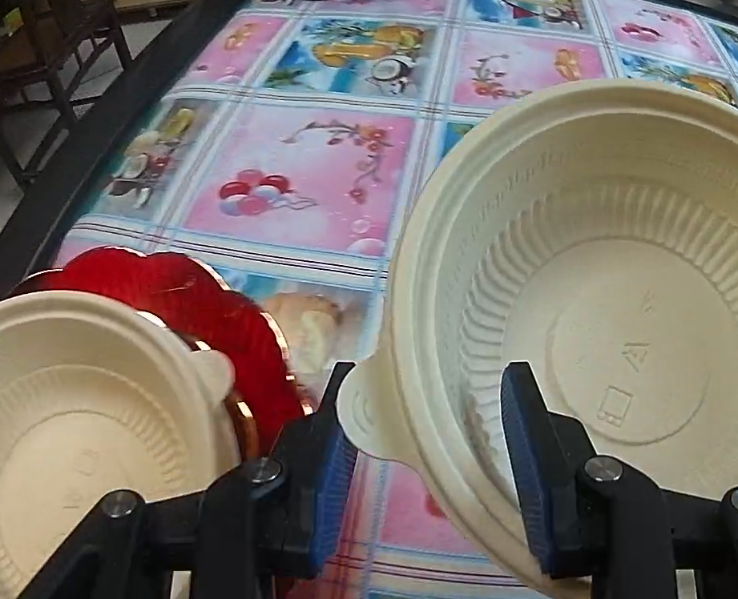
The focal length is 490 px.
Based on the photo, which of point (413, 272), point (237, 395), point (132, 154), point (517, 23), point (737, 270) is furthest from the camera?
point (517, 23)

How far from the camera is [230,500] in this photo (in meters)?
0.075

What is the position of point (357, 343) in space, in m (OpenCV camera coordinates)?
(-0.006, 0.021, 0.238)

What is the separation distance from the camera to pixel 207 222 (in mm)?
283

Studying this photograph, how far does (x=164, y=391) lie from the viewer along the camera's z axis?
0.154 metres

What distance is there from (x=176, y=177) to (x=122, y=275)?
11.2 centimetres

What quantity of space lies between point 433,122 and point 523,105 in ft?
0.689

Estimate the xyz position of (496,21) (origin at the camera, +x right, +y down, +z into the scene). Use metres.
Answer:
(0.114, -0.260, 0.398)

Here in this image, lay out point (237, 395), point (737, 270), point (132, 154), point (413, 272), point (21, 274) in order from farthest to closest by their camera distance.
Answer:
1. point (132, 154)
2. point (21, 274)
3. point (237, 395)
4. point (737, 270)
5. point (413, 272)

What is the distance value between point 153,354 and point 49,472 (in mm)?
81

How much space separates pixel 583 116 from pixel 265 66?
320 mm

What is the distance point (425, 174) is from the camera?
0.293 meters

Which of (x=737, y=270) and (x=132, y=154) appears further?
(x=132, y=154)

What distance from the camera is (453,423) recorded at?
9.3cm

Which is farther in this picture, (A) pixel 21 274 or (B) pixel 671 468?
(A) pixel 21 274

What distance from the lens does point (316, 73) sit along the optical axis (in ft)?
1.182

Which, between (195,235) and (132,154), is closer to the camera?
(195,235)

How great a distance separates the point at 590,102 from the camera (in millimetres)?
124

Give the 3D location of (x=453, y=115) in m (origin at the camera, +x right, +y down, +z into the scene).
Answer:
(0.058, -0.128, 0.323)

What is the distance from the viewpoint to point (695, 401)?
125 mm

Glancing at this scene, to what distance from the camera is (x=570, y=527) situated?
6.7 cm

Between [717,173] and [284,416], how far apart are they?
0.172m

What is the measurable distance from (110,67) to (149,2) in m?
0.505
